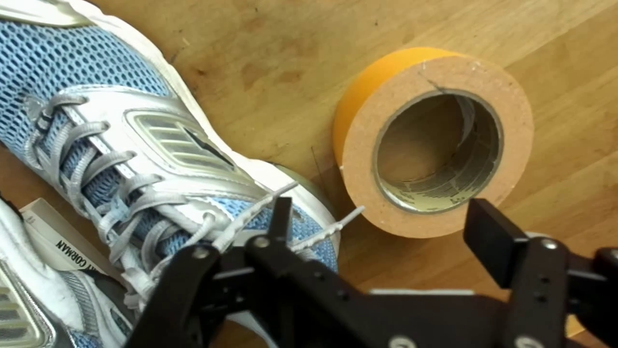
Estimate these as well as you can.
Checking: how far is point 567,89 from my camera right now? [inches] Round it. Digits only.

10

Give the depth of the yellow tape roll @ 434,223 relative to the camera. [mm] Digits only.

236

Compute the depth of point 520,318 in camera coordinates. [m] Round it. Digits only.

0.08

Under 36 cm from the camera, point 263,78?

Yes

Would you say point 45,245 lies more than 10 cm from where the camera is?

Yes

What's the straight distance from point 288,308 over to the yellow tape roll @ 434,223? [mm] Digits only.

165

